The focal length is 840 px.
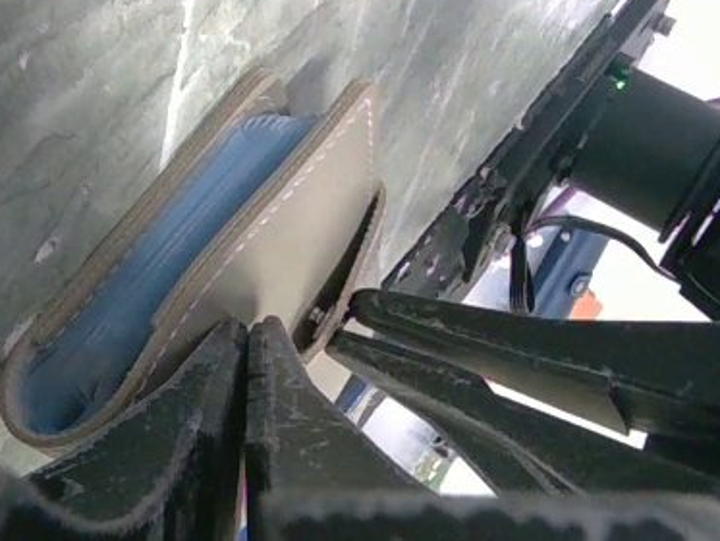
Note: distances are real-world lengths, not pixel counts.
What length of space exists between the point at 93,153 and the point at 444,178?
0.190m

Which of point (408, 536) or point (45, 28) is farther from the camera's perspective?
point (45, 28)

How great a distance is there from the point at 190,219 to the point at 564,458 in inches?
3.02

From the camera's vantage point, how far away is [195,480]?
0.266 ft

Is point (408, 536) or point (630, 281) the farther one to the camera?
point (630, 281)

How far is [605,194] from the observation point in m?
0.400

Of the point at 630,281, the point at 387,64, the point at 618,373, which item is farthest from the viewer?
the point at 630,281

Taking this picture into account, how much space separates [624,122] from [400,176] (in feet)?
0.597

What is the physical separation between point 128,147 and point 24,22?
0.031 m

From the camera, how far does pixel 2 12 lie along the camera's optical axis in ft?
0.274

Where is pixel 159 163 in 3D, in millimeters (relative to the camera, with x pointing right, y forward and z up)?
(-31, 127, 17)

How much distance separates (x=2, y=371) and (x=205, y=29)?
0.058 m

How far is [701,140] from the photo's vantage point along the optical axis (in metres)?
0.377

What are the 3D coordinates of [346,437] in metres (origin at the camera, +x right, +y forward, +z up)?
(-0.002, 0.090, -0.018)

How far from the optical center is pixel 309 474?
0.261ft

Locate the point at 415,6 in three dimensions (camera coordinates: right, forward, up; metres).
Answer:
(0.012, 0.181, 0.058)

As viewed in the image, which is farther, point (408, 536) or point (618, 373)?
point (618, 373)

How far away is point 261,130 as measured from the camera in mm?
141

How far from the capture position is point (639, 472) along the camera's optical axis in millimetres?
144

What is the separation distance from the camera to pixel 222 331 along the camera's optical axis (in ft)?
0.428

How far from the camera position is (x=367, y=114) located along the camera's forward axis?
0.482 ft

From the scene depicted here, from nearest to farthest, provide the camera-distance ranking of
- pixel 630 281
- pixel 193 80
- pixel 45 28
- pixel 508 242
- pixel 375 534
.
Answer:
1. pixel 375 534
2. pixel 45 28
3. pixel 193 80
4. pixel 508 242
5. pixel 630 281

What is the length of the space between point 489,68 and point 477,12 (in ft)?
0.137
